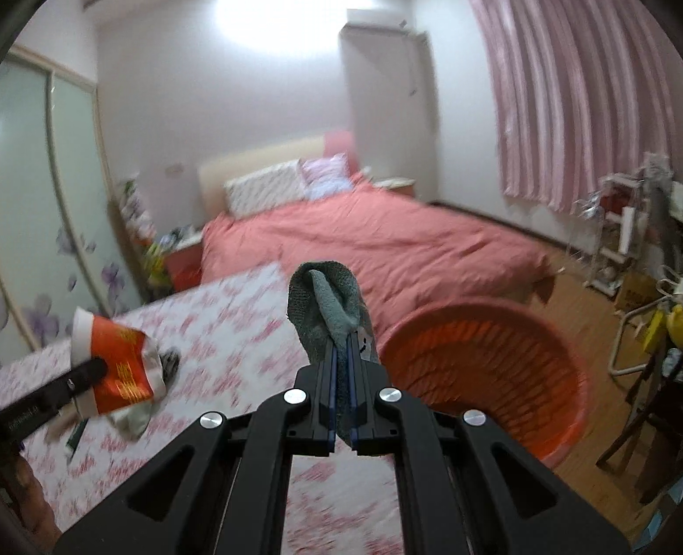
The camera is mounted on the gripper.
How far is the spot at pixel (x=189, y=69) from where the picture was taken? -> about 157 centimetres
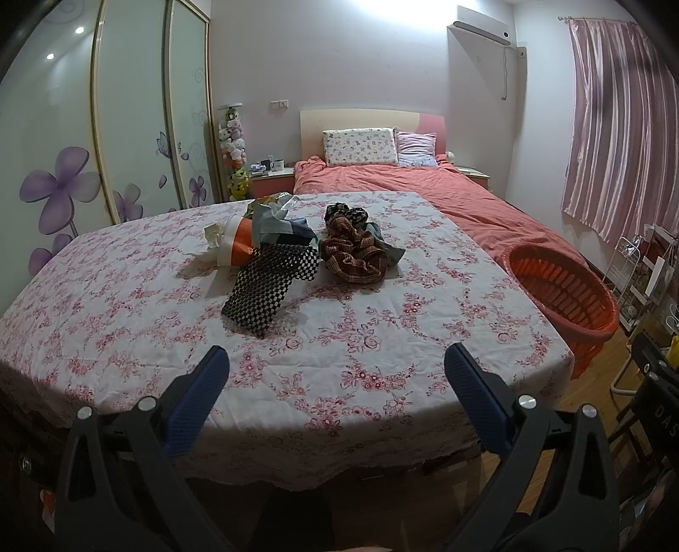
How far is the spot at pixel (x=534, y=329) from where the picture was taken? -> about 24 centimetres
